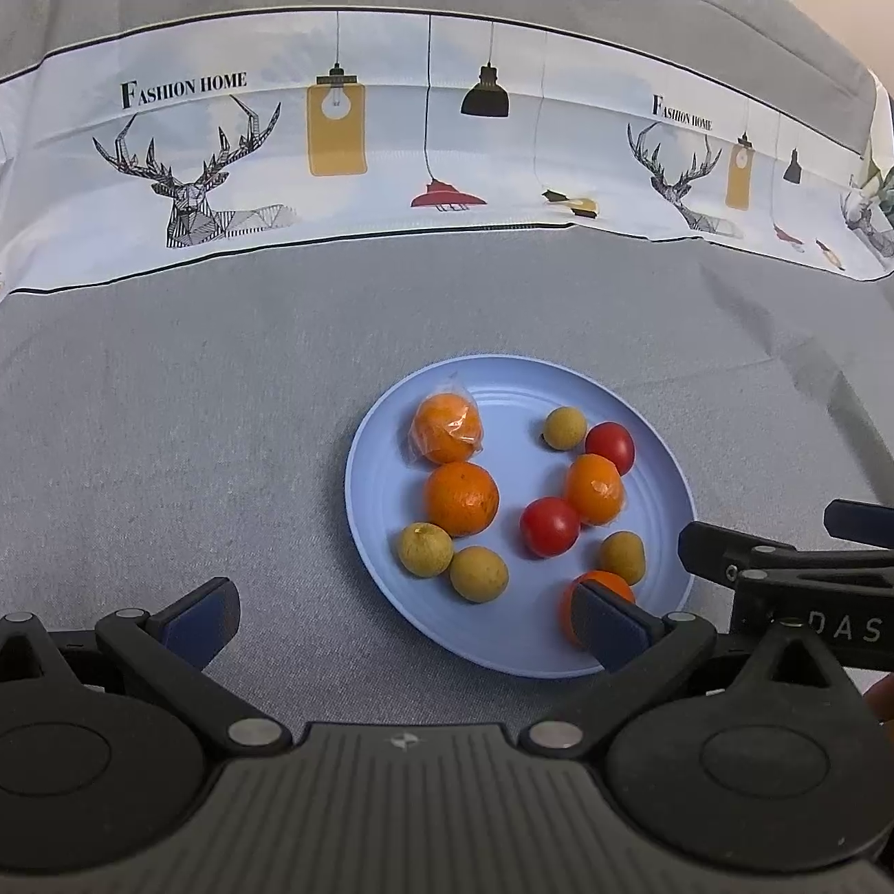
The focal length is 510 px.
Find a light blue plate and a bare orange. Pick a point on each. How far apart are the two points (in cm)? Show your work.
Light blue plate: pixel (511, 635), depth ≈ 23.4 cm
Bare orange: pixel (462, 494), depth ≈ 24.9 cm
Difference in the image plane ≈ 7.1 cm
Depth difference = 24.9 - 23.4 = 1.5 cm
Total distance = √(difference in the image plane² + depth difference²) = √(7.1² + 1.5²) = 7.3 cm
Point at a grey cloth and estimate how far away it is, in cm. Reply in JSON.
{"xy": [76, 457], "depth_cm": 26.4}
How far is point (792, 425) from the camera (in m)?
0.363
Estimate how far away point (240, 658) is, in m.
0.217
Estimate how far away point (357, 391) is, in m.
0.323
